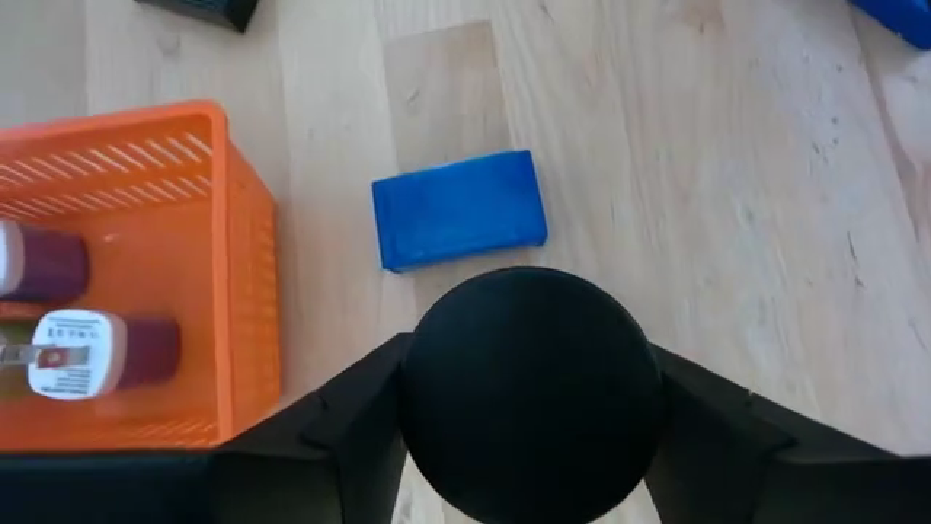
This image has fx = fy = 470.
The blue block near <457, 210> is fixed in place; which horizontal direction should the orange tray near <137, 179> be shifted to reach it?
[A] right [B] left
[A]
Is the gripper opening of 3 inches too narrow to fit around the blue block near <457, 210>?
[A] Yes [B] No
[B]
